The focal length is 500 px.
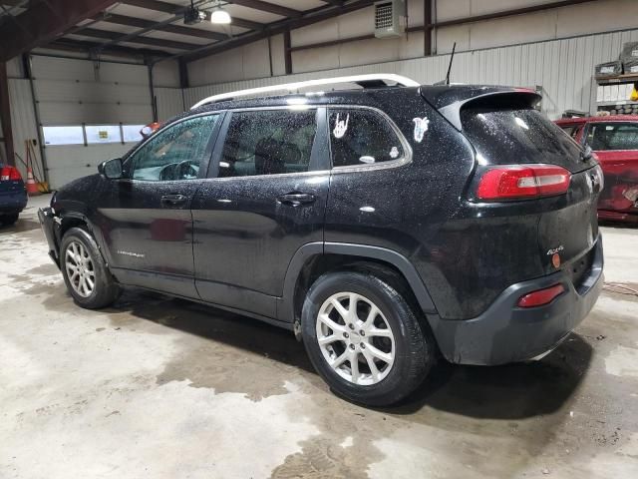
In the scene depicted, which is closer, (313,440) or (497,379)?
(313,440)

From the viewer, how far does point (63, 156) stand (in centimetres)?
1434

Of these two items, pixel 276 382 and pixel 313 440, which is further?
pixel 276 382

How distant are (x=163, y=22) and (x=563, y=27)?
9.35 meters

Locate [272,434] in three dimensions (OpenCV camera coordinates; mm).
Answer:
(-218, 918, 2357)

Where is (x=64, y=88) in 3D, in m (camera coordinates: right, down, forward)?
(-7.25, -4.30, 14.24)

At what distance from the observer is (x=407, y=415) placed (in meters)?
2.48

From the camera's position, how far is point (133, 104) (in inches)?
632

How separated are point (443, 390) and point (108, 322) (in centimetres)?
262

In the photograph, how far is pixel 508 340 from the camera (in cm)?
215

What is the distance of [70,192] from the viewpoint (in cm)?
405

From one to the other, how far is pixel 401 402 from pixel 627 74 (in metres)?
8.52

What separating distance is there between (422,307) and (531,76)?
385 inches

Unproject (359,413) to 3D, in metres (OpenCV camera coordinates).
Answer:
(0.20, 0.87, 2.51)

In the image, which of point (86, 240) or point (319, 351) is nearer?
point (319, 351)

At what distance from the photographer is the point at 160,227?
3.38 m

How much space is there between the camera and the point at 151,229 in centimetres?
345

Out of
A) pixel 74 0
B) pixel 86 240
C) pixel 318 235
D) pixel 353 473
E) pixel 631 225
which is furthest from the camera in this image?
pixel 74 0

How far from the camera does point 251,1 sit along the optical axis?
11.9 meters

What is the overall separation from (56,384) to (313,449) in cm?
168

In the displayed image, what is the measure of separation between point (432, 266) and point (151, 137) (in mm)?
2319

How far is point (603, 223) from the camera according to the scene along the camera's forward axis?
700cm

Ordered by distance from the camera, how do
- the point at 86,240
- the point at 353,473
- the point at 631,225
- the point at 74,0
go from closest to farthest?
1. the point at 353,473
2. the point at 86,240
3. the point at 631,225
4. the point at 74,0
